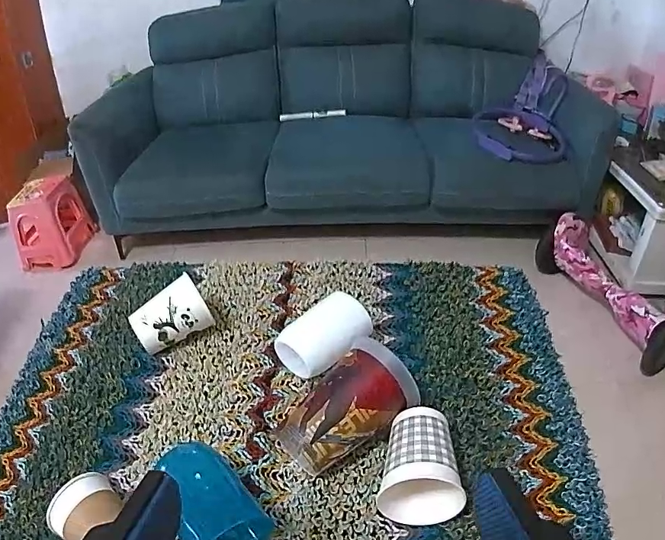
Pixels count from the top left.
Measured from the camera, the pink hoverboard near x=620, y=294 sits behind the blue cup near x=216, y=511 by 1.0 m.
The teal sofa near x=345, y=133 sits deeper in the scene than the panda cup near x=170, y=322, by 1.3 m.
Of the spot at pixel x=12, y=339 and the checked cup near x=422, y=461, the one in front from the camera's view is the checked cup near x=422, y=461.
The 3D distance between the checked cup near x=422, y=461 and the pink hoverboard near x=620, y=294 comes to 1.3 m.
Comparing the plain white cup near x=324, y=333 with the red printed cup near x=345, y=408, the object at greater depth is the plain white cup.
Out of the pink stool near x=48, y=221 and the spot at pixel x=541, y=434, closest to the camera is the spot at pixel x=541, y=434.
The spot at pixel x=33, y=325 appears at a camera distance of 1.5 m.
